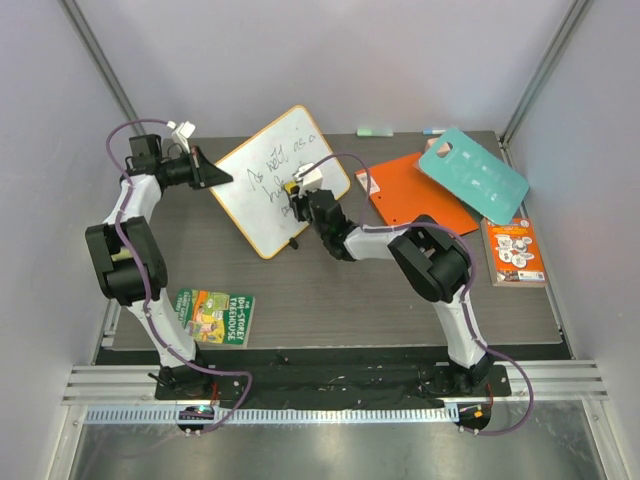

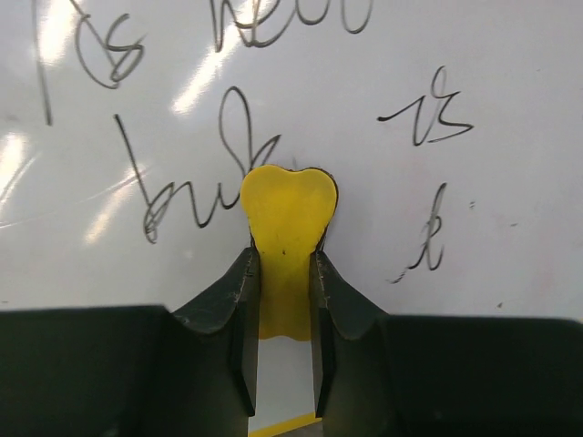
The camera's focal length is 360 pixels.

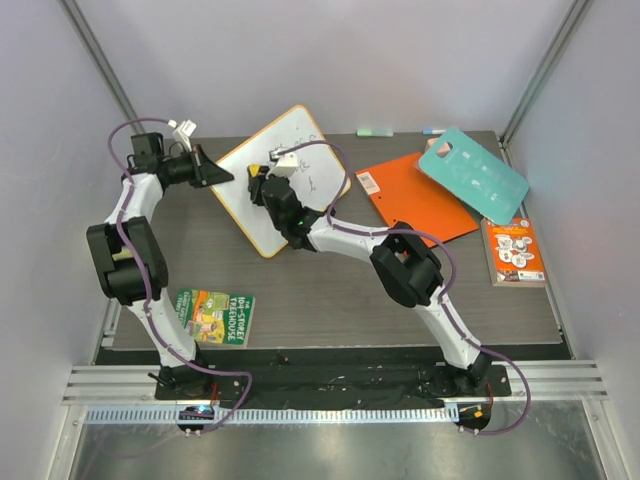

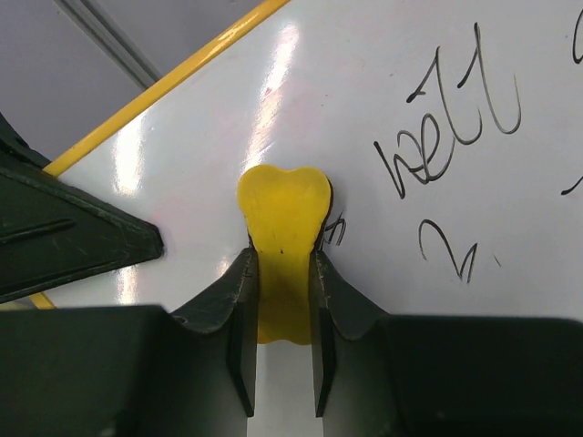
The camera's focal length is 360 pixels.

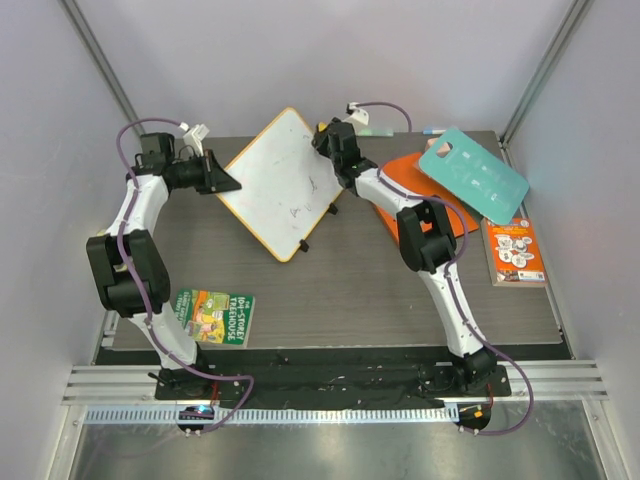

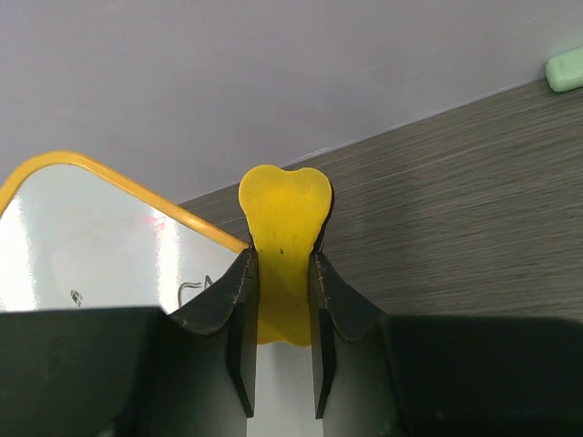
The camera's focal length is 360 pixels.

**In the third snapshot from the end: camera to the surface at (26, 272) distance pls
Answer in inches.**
It's 5.4 inches away.

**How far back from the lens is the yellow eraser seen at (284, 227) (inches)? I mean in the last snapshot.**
5.2 inches, roughly.

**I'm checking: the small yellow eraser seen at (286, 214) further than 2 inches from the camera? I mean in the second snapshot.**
yes

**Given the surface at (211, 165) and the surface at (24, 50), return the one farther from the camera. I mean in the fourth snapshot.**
I think the surface at (24, 50).

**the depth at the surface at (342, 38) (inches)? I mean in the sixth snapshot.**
The depth is 8.1 inches.

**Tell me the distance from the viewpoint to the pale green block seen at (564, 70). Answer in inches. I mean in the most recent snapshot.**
Estimated at 8.5 inches.

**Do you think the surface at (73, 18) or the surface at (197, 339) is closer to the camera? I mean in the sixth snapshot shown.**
The surface at (197, 339) is closer to the camera.

